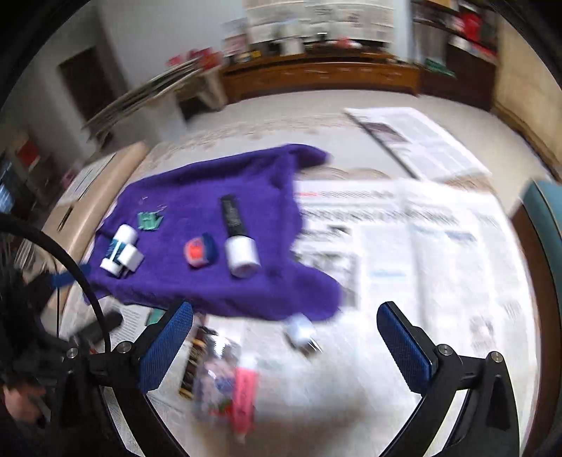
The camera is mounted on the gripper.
The range from the camera to the white cylinder at column 242, row 258 is 20.2 centimetres.
Of the white charger at column 130, row 259 and the newspaper at column 421, row 253, the one farther from the camera is the white charger.
A straight line from the pink tube at column 242, row 390 to the green binder clip at column 149, row 221 would be 27.1 centimetres long.
Comparing how far the pink tube at column 242, row 390 and the red-and-blue jar at column 199, row 250 are from the camera, the farther is the red-and-blue jar.
Between the black bar at column 232, row 214 and the purple towel at column 218, row 196, the one that comes first in depth is the black bar.
Out of the blue-and-white bottle at column 117, row 248 and the small white plug at column 300, row 330, closest to the camera is the small white plug.
When the spot at column 165, row 258 and the spot at column 382, row 67 are compared by distance to the camera, the closer is the spot at column 165, row 258.
In this photo, of the spot at column 221, row 131 and the green binder clip at column 149, row 221, the more distant one is the spot at column 221, row 131.
